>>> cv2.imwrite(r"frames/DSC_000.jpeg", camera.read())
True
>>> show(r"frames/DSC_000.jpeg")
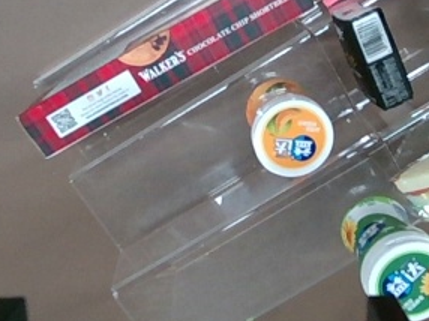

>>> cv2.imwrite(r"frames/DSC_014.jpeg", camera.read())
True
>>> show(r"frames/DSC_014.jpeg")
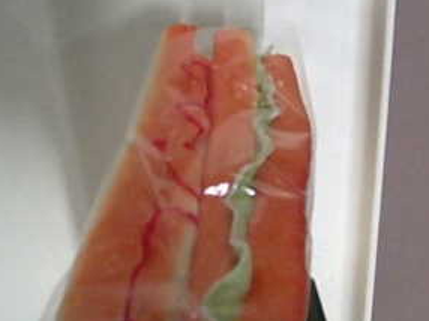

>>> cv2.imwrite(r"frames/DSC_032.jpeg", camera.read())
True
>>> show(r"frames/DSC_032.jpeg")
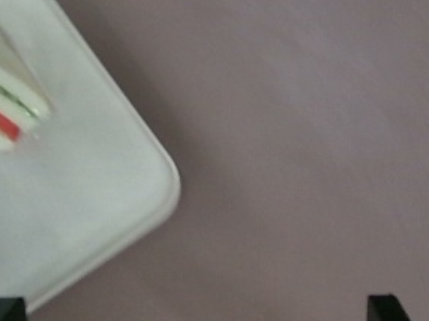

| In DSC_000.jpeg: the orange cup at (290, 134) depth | 15in. |
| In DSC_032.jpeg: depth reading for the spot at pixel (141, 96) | 17in. |
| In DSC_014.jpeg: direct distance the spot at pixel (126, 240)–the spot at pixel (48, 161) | 4in. |
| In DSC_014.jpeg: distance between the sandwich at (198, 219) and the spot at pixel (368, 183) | 5in. |
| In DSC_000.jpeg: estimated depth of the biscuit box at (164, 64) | 17in. |
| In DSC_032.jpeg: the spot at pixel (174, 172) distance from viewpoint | 17in. |
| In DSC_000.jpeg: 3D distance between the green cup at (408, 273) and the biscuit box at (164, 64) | 9in. |
